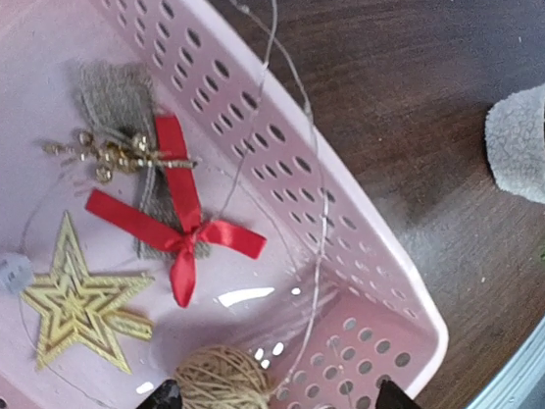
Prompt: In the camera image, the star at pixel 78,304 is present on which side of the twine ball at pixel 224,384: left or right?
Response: Left

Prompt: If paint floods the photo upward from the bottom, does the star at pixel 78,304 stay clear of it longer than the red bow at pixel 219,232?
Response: No

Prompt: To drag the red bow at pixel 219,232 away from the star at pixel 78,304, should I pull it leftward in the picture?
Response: No

